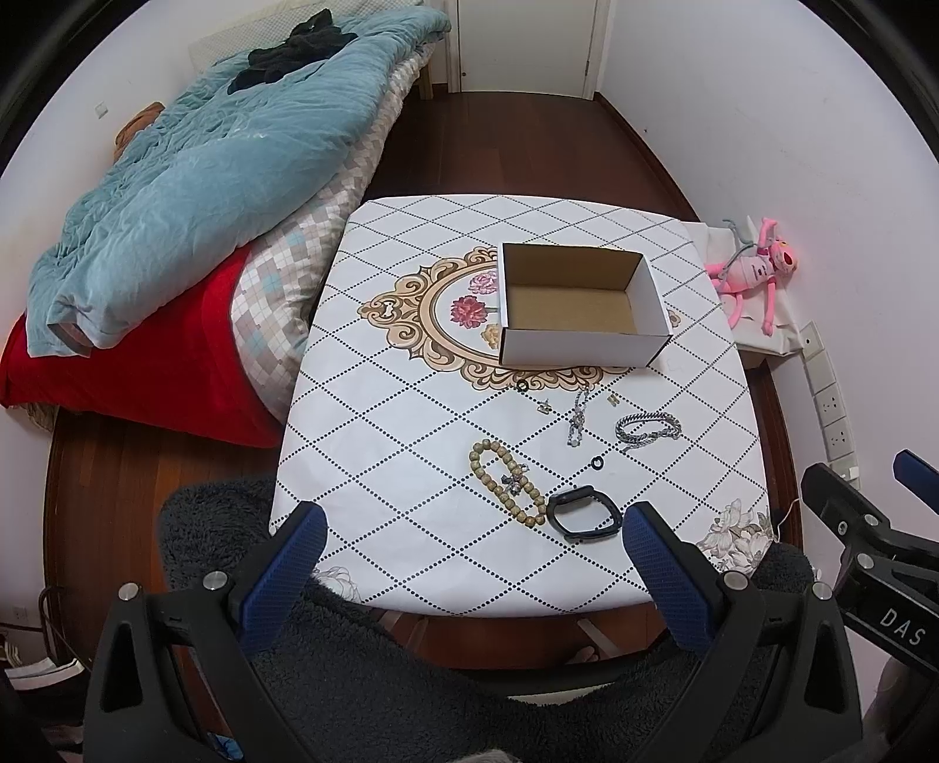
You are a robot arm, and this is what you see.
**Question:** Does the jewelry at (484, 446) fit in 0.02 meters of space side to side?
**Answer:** nope

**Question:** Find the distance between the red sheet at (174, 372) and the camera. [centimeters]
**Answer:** roughly 42.0 centimeters

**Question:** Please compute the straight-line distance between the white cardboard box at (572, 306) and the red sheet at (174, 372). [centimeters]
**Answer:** roughly 59.1 centimeters

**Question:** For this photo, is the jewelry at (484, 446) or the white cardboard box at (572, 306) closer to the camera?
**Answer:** the jewelry

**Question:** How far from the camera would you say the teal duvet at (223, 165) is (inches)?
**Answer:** roughly 13.3 inches

